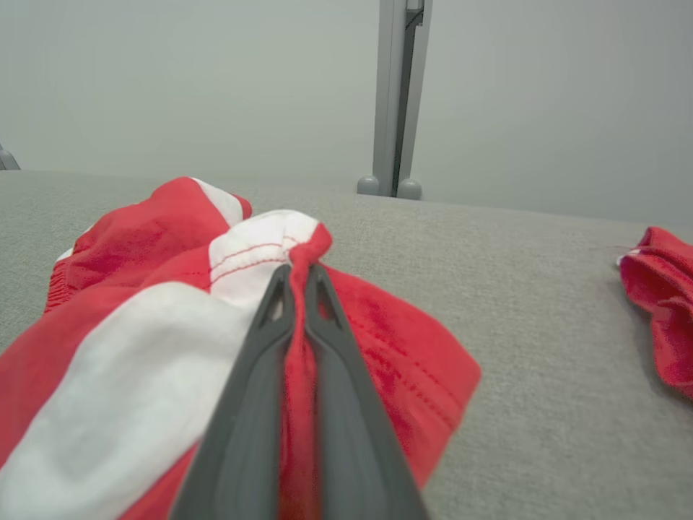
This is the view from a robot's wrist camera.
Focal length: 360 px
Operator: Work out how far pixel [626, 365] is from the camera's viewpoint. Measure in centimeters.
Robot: 18.3 cm.
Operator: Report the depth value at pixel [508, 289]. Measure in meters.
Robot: 0.225 m.
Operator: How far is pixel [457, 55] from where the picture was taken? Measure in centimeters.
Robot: 47.9 cm.
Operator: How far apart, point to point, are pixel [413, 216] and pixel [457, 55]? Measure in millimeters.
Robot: 308 mm.
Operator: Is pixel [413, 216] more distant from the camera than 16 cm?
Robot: Yes.
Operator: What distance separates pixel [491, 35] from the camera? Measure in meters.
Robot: 0.458 m.
